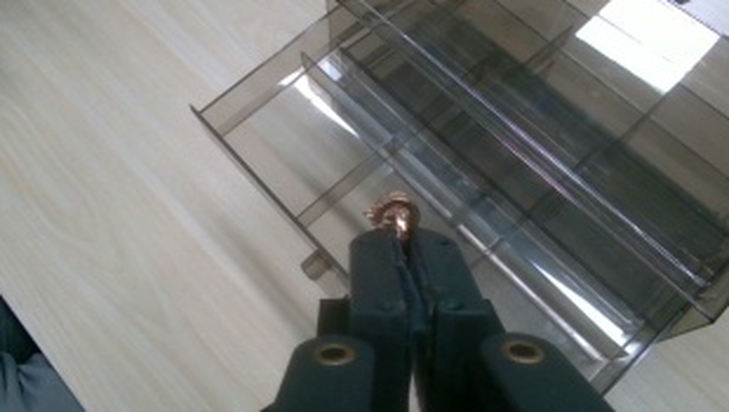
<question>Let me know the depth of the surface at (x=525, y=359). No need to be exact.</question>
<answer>Depth: 7 centimetres.</answer>
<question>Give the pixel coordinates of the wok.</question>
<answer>I can't spot any wok.</answer>
